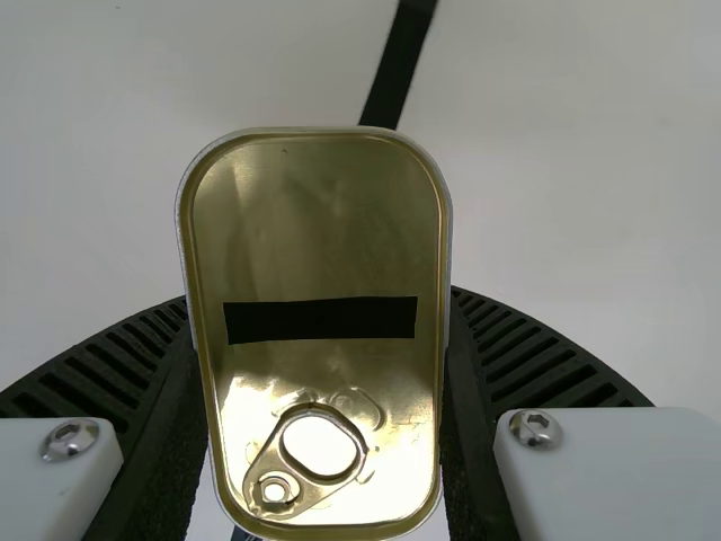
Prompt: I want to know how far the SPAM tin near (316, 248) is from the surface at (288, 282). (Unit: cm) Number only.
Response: 0.9

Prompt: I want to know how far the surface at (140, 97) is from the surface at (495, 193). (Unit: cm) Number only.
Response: 19.1

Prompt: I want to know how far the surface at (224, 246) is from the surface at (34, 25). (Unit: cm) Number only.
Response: 22.1

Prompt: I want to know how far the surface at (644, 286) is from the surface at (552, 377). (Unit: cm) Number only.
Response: 20.7

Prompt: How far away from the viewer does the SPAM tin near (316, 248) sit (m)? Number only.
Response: 0.090

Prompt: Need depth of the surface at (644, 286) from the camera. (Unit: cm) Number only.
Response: 24.6

